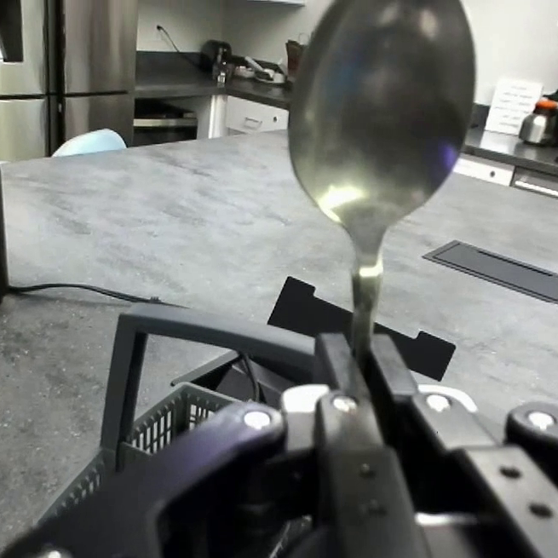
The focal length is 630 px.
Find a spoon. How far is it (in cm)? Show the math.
Location: (387, 73)
Edge pixels: (290, 150), (436, 189)
Size in pixels = √((436 - 290)² + (189 - 150)²) = 151 px
True size ≈ 3.5 cm
Depth = focal length · true size / size in pixels = 630 · 3.5 / 151 = 14.6 cm
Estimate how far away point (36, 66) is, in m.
2.549
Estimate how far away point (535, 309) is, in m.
0.898
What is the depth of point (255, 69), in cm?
384.4
